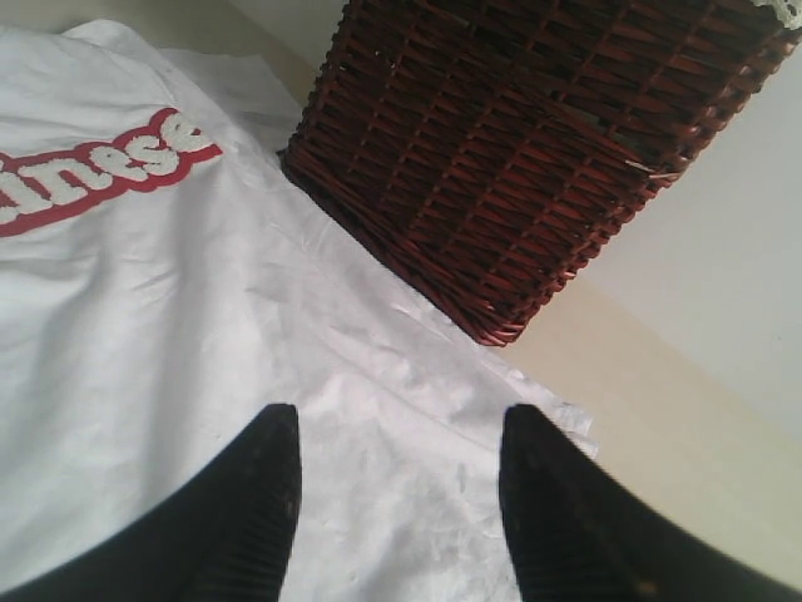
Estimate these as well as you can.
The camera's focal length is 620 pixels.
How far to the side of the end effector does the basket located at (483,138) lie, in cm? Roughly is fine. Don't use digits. Right seven centimetres
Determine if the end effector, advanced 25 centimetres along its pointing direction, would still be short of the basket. Yes
